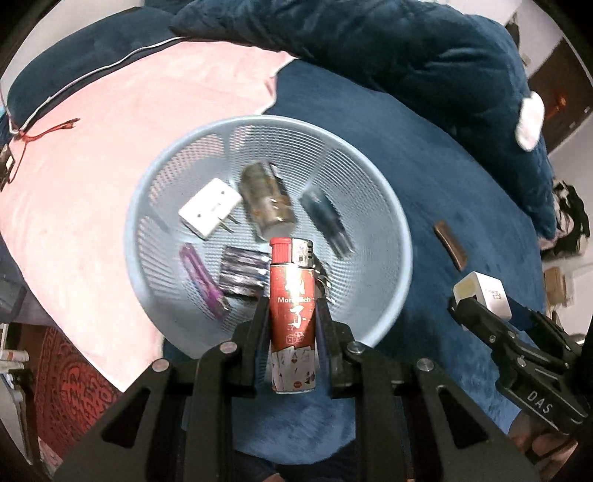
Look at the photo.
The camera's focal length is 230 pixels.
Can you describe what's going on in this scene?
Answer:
A black gripper is holding a red lighter over a pale, mesh-sided basket with several small items in it. The basket sits on soft dark blue and pink bedding, and a patterned red rug shows at the lower left.
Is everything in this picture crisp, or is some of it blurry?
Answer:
Some of it is blurry.
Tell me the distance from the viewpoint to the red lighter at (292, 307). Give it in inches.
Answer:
4.2in
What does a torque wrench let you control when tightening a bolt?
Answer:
How much turning force is applied.
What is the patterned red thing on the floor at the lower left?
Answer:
A rug.
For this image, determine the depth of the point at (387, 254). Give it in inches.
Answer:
8.4in
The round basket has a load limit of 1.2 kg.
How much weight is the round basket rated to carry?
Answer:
The round basket is rated to carry 1.2 kg.
